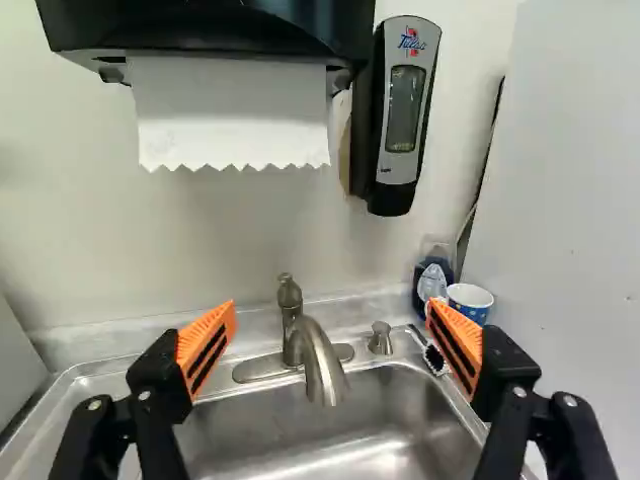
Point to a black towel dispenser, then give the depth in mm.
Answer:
[204, 27], 216 mm

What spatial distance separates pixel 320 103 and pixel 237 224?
0.297 meters

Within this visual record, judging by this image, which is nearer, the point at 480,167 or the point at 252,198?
the point at 252,198

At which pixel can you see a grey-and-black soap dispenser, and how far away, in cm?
[406, 107], 38.6 cm

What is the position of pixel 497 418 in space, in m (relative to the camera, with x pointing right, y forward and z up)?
(0.070, 0.088, -0.070)

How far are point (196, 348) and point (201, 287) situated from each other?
1.454ft

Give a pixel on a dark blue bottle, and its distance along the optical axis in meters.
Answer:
(431, 281), 0.546 meters

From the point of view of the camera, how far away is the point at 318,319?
591 millimetres

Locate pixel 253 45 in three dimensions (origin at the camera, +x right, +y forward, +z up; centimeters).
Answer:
(-6.2, 23.3, 18.2)

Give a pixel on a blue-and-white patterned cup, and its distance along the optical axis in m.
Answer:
(470,302), 0.479 m

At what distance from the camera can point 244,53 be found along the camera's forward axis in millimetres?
241

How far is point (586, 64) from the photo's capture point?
30.7 centimetres

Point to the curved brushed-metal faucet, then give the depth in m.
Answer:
(317,362), 0.285 m

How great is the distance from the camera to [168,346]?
0.402ft

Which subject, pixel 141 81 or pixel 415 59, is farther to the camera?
pixel 415 59

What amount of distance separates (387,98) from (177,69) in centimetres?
28.1

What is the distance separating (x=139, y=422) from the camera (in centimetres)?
9.3

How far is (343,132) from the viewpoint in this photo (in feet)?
1.560

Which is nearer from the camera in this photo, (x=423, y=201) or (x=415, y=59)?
(x=415, y=59)

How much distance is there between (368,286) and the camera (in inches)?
24.18

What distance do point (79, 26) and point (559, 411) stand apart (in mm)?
401

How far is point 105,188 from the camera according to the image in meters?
0.427
